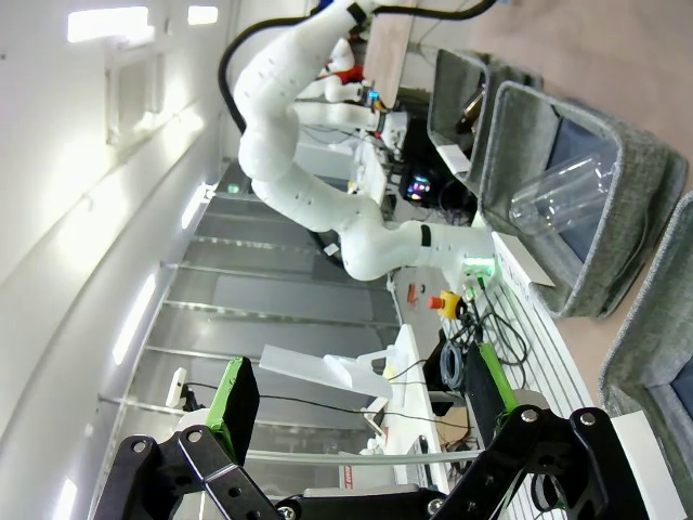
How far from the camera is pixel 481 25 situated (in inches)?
30.60

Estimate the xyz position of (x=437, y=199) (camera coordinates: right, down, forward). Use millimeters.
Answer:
(581, -457, 2572)

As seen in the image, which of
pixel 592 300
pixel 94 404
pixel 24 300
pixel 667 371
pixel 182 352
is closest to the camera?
pixel 667 371

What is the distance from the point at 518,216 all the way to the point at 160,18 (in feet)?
11.944

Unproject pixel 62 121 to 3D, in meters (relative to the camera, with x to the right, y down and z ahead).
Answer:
(-1.683, -0.849, 1.733)

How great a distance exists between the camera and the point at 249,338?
3.870m

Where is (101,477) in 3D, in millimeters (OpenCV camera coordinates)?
(-1896, 1585, 2245)

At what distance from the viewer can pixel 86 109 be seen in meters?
1.978

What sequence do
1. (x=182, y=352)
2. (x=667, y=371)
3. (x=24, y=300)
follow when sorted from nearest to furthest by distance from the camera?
1. (x=667, y=371)
2. (x=24, y=300)
3. (x=182, y=352)

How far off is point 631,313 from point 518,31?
23.15 inches

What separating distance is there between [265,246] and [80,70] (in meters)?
3.256

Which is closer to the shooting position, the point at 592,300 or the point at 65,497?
the point at 592,300

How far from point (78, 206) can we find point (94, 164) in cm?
34.8

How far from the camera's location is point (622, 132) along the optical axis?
0.932ft

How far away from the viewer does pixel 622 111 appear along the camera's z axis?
35.6 cm

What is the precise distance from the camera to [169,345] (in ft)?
11.555

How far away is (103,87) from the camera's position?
2129 mm

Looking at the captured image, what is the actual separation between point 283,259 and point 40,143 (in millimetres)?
3379

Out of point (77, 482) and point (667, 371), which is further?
point (77, 482)

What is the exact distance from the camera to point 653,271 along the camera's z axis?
0.786 ft

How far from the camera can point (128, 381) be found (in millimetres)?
2925

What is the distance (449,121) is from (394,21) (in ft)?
4.495

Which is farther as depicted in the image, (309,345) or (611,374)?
(309,345)
